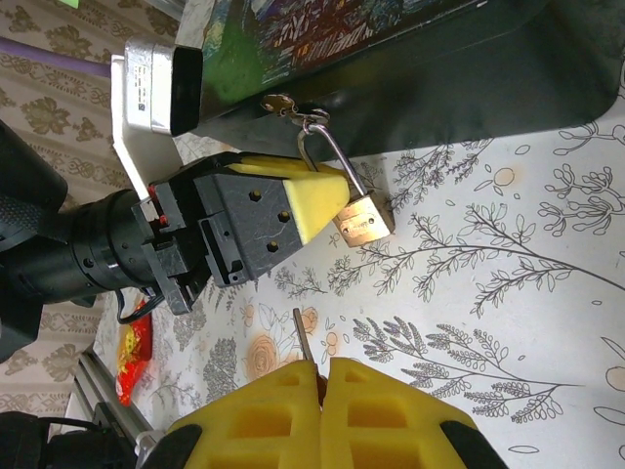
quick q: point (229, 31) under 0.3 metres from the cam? Yes
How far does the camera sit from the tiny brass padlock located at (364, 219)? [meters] 0.205 metres
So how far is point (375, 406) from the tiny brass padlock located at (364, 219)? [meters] 0.141 metres
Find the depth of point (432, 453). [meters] 0.057 metres
